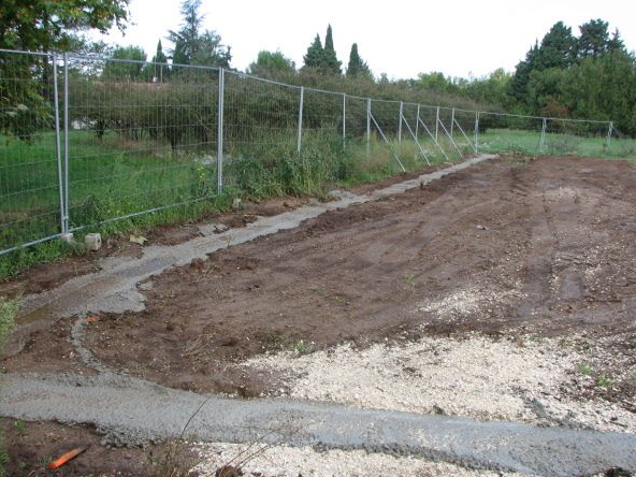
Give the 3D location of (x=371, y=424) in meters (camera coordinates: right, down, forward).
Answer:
(0.32, 1.13, 3.66)

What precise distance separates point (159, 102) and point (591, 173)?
14839 mm

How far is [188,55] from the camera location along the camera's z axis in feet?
166

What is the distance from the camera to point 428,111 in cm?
2375

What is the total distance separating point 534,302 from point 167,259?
13.5ft

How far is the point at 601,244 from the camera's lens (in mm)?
8622

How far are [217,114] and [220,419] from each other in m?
6.81

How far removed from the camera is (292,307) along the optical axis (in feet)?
18.5

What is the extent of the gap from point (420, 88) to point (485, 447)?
35.2 m

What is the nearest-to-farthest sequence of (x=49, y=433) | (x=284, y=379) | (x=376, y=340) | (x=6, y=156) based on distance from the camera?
1. (x=49, y=433)
2. (x=284, y=379)
3. (x=376, y=340)
4. (x=6, y=156)

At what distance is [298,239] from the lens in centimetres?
850

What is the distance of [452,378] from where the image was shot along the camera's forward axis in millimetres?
4351

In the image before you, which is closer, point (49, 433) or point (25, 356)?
point (49, 433)

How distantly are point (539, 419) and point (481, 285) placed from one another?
2.85m

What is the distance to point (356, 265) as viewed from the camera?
720cm

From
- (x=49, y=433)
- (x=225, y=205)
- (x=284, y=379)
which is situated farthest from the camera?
(x=225, y=205)

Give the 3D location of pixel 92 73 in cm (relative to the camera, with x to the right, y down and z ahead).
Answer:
(-268, -197, 714)

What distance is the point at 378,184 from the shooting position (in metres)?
14.8

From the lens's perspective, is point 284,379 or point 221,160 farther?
point 221,160

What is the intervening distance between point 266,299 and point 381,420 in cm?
239

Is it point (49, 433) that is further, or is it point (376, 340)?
point (376, 340)

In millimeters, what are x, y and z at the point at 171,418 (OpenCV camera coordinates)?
(-894, 1097, 3653)

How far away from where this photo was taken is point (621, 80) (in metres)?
36.4
